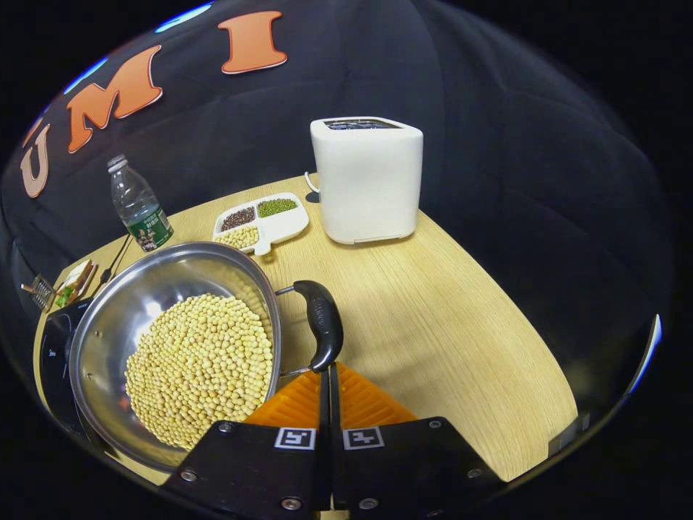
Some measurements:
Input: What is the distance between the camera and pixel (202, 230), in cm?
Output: 36.5 cm
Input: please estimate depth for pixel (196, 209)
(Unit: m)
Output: 0.443 m
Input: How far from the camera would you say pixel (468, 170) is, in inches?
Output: 21.8 in
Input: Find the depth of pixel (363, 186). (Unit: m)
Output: 0.226 m
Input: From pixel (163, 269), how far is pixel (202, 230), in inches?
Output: 7.2 in
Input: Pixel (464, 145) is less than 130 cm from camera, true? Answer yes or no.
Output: Yes
